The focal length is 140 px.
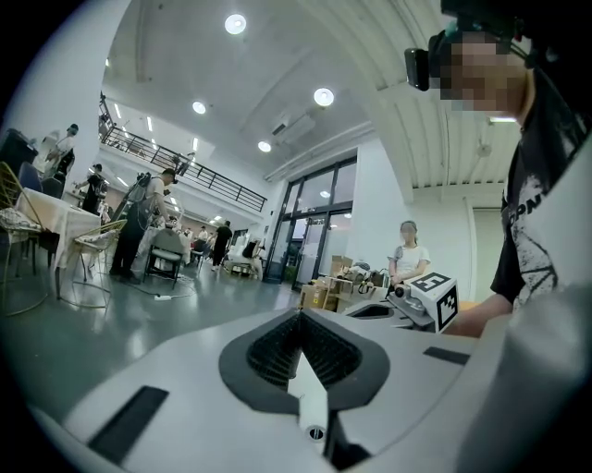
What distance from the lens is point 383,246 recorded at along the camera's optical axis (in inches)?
88.97

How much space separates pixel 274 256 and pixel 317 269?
1569 mm

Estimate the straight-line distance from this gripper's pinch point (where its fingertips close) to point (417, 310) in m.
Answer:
0.183

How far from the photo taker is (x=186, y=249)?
178.7 centimetres

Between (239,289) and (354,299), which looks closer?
(354,299)

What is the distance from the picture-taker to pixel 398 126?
3.329ft

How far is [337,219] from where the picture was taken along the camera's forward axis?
360.8cm

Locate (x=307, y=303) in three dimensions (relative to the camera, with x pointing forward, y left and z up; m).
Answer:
(2.278, -0.167, -1.103)

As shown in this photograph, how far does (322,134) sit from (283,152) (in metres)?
1.742

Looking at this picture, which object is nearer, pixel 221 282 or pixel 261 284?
pixel 221 282

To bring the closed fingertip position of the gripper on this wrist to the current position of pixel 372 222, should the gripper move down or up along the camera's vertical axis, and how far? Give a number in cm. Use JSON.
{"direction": "up", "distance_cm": 39.2}

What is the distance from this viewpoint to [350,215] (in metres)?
3.346

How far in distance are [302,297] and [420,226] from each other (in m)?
2.378

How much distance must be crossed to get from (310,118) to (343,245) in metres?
3.790

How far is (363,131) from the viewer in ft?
9.925

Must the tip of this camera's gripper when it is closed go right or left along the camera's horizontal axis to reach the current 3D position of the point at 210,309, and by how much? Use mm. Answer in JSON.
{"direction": "left", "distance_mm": 1069}

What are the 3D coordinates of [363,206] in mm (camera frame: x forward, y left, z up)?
(2771, -1382, 702)

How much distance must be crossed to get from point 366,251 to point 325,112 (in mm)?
3921

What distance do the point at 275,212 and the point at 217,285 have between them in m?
3.501

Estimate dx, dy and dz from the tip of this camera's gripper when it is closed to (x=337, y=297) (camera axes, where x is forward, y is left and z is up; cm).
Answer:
(217.3, -67.4, -94.8)

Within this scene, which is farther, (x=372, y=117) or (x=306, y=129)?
(x=306, y=129)

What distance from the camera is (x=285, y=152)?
16.254 ft

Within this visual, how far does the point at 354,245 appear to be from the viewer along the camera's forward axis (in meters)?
2.660

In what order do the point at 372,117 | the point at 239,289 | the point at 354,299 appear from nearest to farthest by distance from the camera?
the point at 372,117
the point at 354,299
the point at 239,289

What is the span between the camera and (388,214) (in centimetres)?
233.2

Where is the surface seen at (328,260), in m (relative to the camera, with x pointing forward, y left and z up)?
(3.408, -0.770, -0.537)

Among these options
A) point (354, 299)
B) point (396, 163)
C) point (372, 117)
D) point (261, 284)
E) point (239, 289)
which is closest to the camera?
point (372, 117)
